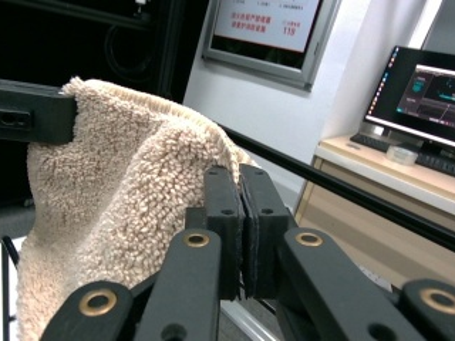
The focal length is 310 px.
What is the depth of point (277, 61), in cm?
131.2
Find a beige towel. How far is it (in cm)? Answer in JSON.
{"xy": [90, 203], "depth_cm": 15.9}
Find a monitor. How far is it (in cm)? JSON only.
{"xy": [440, 101], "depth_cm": 128.8}
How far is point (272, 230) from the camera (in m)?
0.078
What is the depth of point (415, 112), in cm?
135.5
